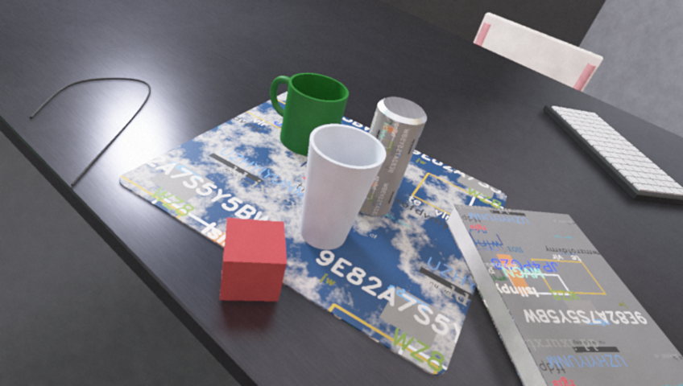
The can at 399,144 is how far from the camera? Give it in cm. Number only.
43.8
Give me the range from the camera to the cup at 337,182. Give it in cm. Number only.
38.0
Compute the depth of the surface at 548,197 in camera coordinates. Give it in cm. Number only.
64.1
